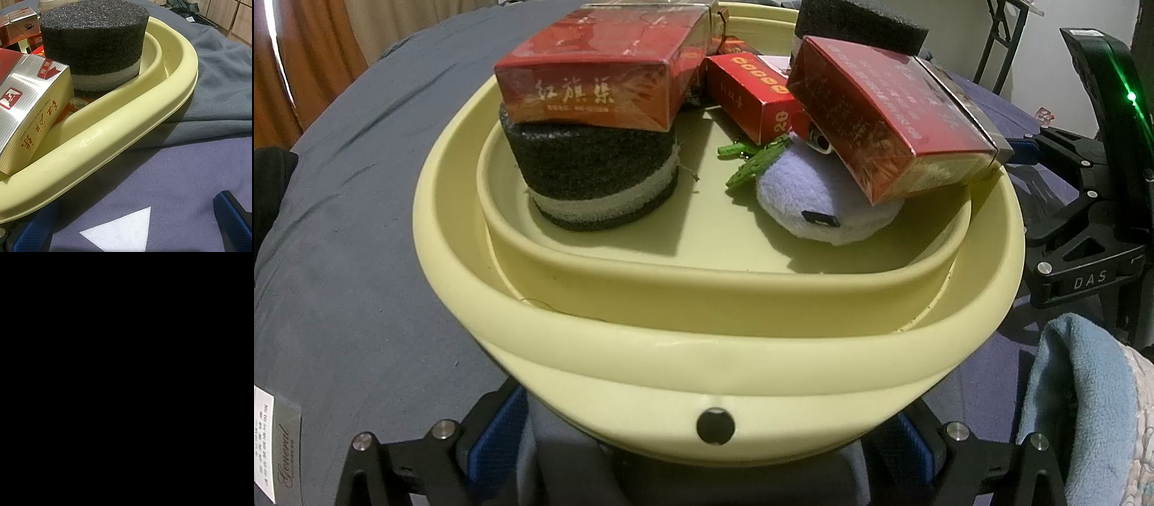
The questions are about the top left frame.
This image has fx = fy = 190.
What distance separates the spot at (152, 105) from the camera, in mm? 92 mm.
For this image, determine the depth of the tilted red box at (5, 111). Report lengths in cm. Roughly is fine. 8 cm.
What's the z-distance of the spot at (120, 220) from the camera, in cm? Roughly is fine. 10 cm.
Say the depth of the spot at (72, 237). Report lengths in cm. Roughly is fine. 9 cm.
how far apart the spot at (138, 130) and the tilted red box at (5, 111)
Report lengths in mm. 62 mm.
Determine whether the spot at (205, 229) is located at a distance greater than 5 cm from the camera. Yes.
